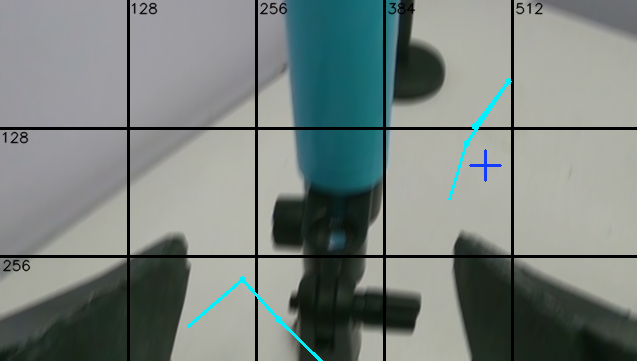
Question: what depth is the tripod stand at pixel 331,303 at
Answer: 17.2 cm

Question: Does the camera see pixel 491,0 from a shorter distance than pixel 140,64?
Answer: No

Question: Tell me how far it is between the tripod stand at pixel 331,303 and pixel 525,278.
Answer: 8.1 cm

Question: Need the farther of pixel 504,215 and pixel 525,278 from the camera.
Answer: Pixel 504,215

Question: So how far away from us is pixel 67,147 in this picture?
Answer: 50.6 cm

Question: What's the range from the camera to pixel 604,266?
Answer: 45.4 cm

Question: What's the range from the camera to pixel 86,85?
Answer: 49.0 cm

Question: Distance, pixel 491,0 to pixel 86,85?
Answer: 58.1 cm

